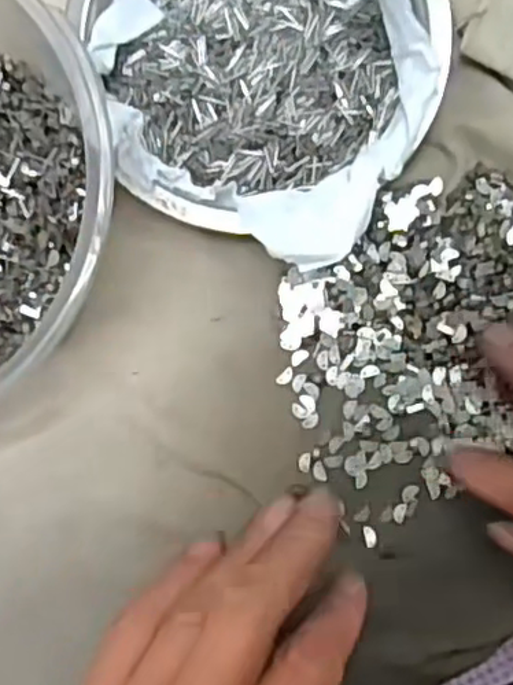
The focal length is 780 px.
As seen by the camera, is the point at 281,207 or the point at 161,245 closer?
the point at 281,207

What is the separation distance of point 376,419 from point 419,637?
0.224 ft

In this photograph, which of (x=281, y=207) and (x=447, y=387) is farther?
(x=447, y=387)

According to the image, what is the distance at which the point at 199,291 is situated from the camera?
0.871 feet

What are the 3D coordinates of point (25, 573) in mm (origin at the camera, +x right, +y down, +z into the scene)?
(-78, 77, 271)

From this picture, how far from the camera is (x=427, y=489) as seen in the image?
10.23 inches

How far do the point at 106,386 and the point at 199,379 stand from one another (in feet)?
0.106

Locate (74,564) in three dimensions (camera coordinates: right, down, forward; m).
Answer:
(-0.061, 0.074, 0.269)

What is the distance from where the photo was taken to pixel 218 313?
265 mm

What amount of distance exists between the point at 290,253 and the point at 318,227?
11mm

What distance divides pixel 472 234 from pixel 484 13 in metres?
0.071

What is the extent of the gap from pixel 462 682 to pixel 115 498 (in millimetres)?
129

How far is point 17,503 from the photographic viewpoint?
271mm

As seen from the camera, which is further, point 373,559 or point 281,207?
point 373,559

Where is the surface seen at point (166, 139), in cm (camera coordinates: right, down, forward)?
(-3.1, -7.0, 26.7)

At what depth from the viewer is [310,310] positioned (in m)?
0.261

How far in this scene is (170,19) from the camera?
0.263m

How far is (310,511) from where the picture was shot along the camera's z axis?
249 mm

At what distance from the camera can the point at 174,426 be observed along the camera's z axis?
0.268m

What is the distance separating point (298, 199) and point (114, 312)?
8.0cm

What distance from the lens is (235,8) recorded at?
26.2 centimetres
